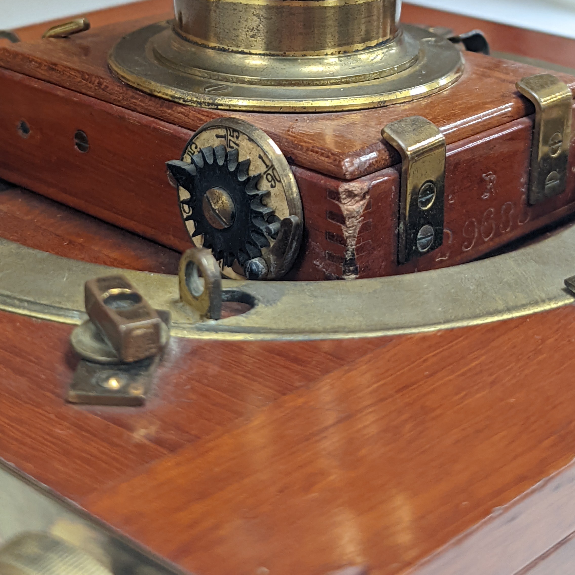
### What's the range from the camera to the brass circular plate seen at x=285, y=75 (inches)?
15.2 in

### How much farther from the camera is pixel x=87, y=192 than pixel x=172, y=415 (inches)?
3.6 in

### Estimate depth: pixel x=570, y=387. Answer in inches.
12.6 in

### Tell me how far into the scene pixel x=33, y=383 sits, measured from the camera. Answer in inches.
12.7 in

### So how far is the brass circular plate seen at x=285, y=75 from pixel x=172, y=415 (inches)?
3.7 in

